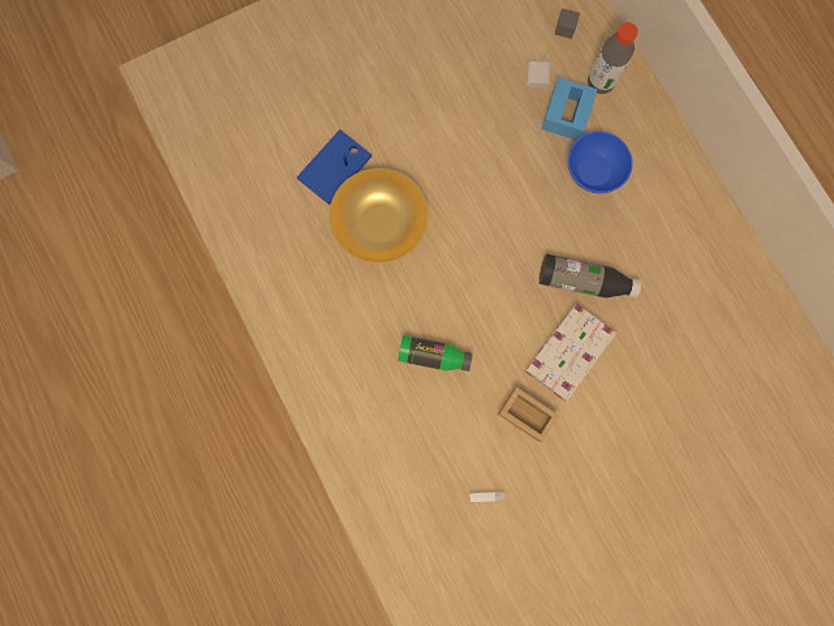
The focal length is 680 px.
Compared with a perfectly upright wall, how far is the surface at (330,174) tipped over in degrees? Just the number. 90
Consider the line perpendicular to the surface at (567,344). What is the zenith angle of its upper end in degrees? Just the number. 0
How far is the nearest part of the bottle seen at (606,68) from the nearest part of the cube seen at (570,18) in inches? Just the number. 2.7
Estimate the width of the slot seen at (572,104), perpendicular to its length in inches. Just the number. 0.8
